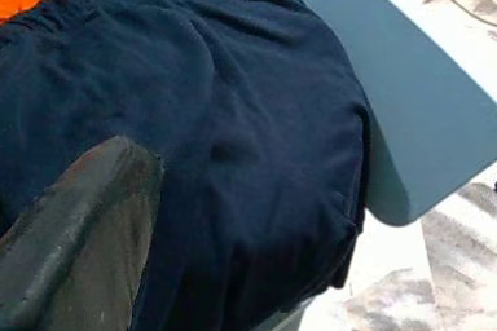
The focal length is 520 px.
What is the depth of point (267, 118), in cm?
39.8
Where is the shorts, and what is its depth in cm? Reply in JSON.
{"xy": [176, 135], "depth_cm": 33.0}
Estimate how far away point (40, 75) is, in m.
0.311
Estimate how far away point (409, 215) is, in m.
0.522
